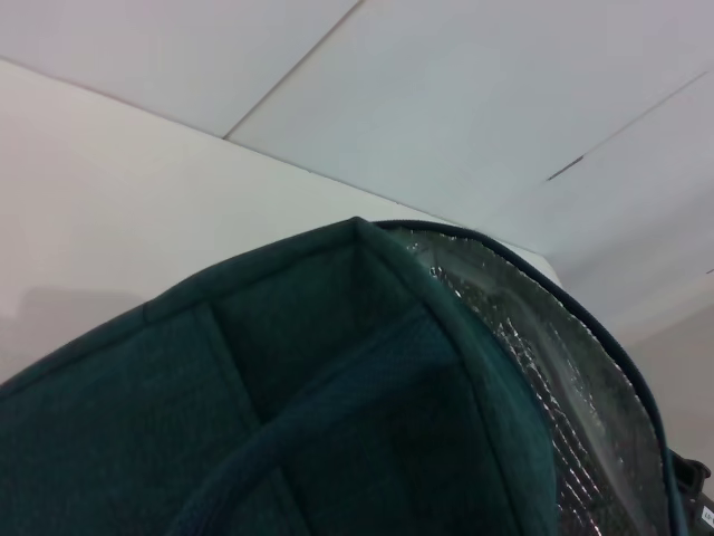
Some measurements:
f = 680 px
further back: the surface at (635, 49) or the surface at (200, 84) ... The surface at (635, 49)
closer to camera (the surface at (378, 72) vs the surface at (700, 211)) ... The surface at (378, 72)
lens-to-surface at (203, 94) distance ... 0.460 m
